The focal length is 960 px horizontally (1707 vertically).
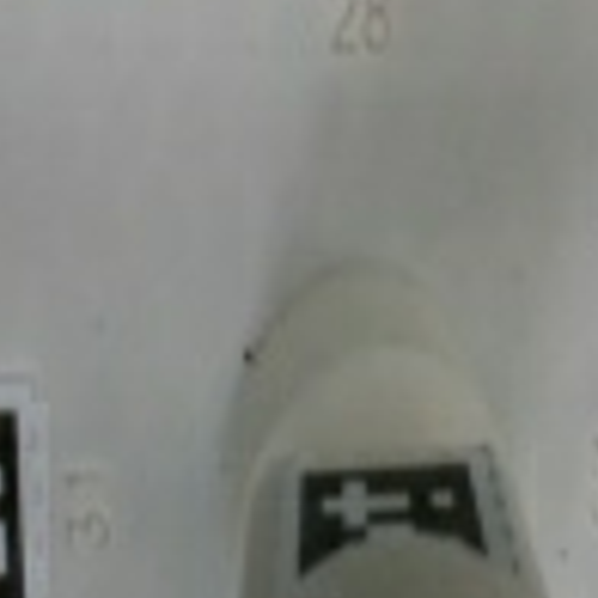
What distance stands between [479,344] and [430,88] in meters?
0.024

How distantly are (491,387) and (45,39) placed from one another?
0.073 m

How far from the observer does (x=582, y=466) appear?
0.506ft

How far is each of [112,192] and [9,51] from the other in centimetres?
1.8

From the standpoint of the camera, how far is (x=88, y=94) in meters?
0.141

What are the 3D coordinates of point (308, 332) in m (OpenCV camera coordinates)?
(0.001, 0.003, 0.140)

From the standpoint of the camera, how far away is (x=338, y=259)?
147 mm

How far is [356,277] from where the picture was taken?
14.5 cm

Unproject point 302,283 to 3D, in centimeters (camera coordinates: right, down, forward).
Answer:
(0.0, -0.1, 14.7)

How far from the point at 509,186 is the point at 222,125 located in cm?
4.4

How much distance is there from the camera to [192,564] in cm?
15.2

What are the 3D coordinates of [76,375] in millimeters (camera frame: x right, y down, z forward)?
(-33, 7, 147)

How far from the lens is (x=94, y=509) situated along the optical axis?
150 mm

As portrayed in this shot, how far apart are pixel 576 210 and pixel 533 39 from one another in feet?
0.055

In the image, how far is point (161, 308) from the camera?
0.146 metres

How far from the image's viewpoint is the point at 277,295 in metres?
0.147

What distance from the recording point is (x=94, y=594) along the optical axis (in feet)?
0.497

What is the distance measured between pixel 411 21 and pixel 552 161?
25 mm
